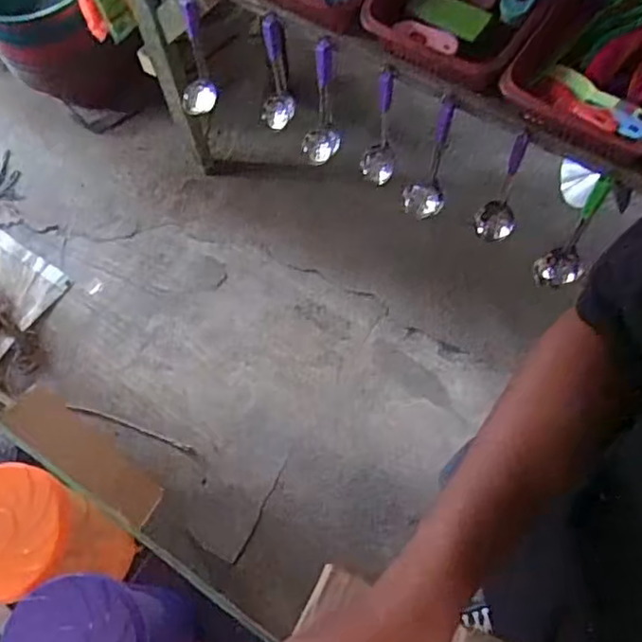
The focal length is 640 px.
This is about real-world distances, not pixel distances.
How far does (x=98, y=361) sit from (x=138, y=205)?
465 mm

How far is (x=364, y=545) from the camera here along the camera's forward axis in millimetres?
1385

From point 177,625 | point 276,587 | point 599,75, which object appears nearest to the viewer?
point 177,625

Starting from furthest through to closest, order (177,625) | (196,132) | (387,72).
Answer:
(196,132) > (387,72) > (177,625)

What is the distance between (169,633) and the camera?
0.665 meters

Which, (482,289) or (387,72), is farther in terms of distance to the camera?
(482,289)

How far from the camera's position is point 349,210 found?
1736 millimetres

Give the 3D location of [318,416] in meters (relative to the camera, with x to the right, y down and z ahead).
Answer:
(-0.005, 0.219, 1.470)

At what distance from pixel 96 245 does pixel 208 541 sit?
84.4 centimetres

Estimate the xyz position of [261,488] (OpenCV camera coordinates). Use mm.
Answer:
(-131, 371, 1415)

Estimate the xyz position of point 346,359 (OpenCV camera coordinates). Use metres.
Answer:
(0.060, 0.091, 1.517)

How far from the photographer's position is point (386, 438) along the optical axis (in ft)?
4.738

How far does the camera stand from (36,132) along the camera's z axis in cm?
192.6

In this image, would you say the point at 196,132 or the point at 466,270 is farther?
the point at 196,132

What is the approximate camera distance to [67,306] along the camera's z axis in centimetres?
158.7

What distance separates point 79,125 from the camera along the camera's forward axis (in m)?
1.928

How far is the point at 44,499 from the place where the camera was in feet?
1.939

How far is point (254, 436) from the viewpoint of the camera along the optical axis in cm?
145.9

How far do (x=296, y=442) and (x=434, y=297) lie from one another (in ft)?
1.556

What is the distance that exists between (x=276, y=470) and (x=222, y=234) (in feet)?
2.120

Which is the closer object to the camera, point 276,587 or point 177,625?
point 177,625

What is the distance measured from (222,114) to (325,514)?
3.647 feet

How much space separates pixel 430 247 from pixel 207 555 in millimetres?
862
